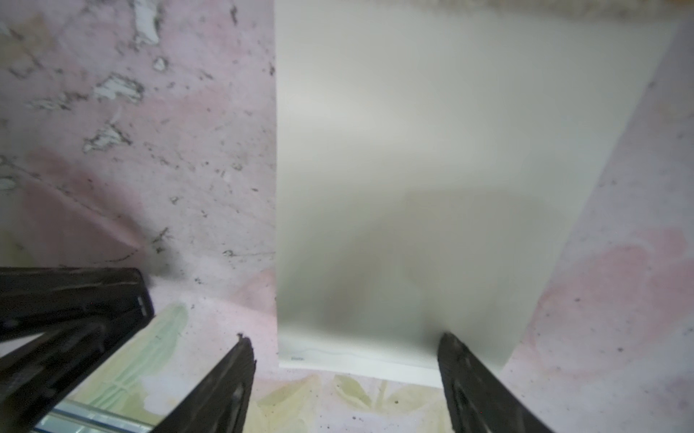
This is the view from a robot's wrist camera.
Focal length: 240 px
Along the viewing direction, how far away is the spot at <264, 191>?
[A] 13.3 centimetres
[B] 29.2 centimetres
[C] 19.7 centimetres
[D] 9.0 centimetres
D
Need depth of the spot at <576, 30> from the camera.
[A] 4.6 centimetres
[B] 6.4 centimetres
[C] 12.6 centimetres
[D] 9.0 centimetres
B
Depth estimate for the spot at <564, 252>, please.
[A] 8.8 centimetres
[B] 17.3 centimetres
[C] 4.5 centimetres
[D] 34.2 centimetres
A
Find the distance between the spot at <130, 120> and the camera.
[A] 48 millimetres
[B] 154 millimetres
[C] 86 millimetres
C
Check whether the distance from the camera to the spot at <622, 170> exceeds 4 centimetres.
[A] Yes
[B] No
A
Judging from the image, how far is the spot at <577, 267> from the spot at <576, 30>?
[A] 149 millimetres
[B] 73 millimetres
B
